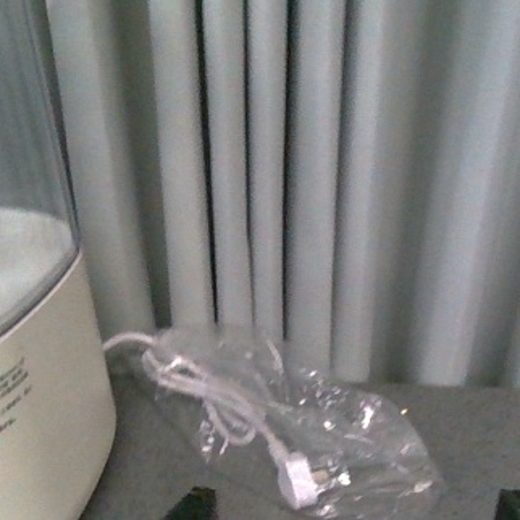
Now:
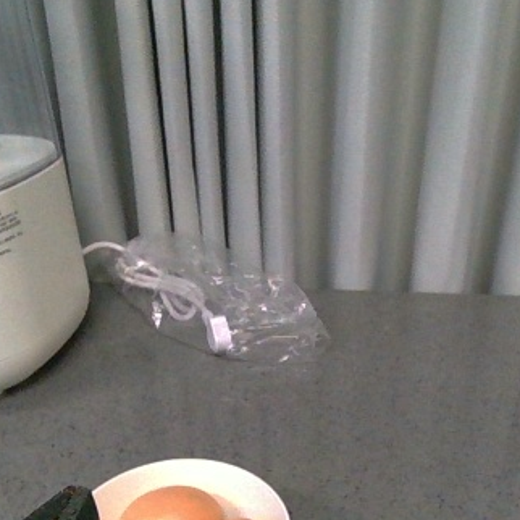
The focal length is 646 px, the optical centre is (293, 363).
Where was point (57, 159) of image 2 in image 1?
[75, 256]
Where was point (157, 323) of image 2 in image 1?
[206, 452]
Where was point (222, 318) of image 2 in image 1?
[302, 463]
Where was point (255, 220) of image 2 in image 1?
[325, 301]
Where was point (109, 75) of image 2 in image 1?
[137, 116]
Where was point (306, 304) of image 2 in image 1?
[412, 439]
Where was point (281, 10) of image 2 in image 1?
[386, 37]
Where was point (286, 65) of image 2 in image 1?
[385, 110]
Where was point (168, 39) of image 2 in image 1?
[225, 74]
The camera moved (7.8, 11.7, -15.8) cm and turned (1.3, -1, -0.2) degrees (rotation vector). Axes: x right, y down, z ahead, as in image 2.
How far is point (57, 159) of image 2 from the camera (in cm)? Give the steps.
Match in image 1: (75, 256)
Lens distortion: small
Without the rotation = (75, 256) rotated by (-1.3, 1, 0.2) degrees = (89, 271)
Shift in y = 271 - 159 = 112 px
Pixels from centre = 271 - 363 = -92 px
Depth = (focal length · move down - pixels from centre · move ahead) / shift = (646 · 11.7 - (-92) · (-15.8)) / 112 = (7558.2 - 1453.6) / 112 = 6104.6 / 112 = 54.5 cm
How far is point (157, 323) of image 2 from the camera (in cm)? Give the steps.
Match in image 1: (206, 452)
Lens distortion: small
Without the rotation = (206, 452) rotated by (-1.3, 1, 0.2) degrees = (217, 466)
Shift in y = 466 - 323 = 143 px
Pixels from centre = 466 - 363 = 103 px
Depth = (focal length · move down - pixels from centre · move ahead) / shift = (646 · 11.7 - 103 · (-15.8)) / 143 = (7558.2 - (-1627.4)) / 143 = 9185.6 / 143 = 64.2 cm
